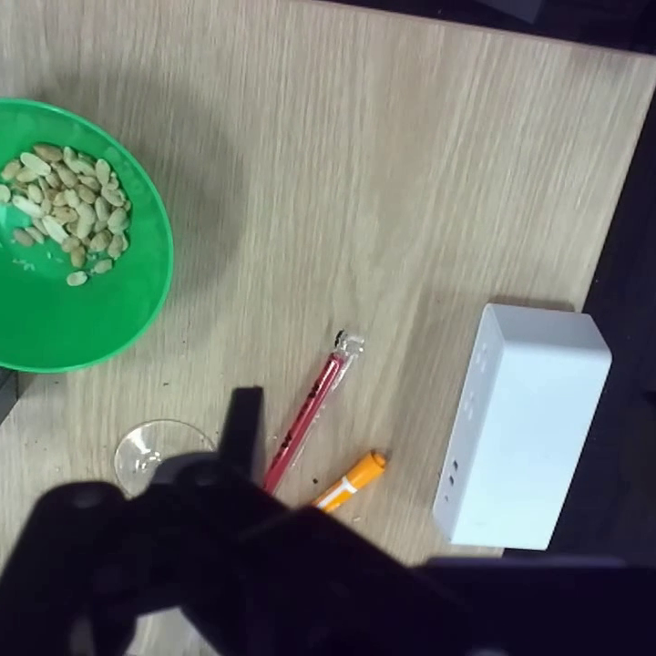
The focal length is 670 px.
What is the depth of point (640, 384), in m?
1.491
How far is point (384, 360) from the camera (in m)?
0.506
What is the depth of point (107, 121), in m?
0.419
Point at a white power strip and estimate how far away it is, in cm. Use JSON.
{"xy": [538, 367], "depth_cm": 44.1}
